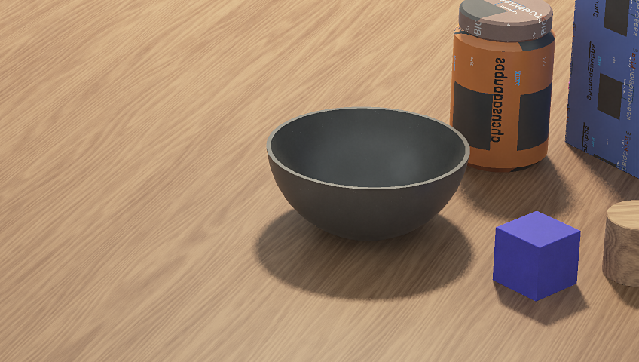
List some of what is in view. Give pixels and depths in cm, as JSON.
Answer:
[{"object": "cube", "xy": [536, 256], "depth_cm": 135.2}, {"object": "jar", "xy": [502, 81], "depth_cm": 150.6}]

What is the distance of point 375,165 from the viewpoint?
1.50 metres

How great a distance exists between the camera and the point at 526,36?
4.912 ft

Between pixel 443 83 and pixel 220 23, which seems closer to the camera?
pixel 443 83

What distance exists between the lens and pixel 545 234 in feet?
4.47

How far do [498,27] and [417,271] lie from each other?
0.20 meters

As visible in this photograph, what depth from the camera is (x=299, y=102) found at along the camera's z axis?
5.417 ft

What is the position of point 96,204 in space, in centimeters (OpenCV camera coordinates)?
(-15.3, 1.6, 148.1)

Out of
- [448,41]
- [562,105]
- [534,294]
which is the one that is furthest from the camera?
[448,41]

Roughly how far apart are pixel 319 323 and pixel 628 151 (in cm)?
32.0

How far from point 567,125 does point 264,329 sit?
364 millimetres

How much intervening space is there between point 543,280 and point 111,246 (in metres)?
0.29

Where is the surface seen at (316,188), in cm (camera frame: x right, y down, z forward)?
(-0.2, 0.5, 139.1)

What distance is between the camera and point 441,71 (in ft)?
5.63

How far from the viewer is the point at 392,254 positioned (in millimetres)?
1420

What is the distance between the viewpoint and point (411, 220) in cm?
140.8

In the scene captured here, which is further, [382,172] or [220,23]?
[220,23]

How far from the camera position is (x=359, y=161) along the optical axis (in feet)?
4.93
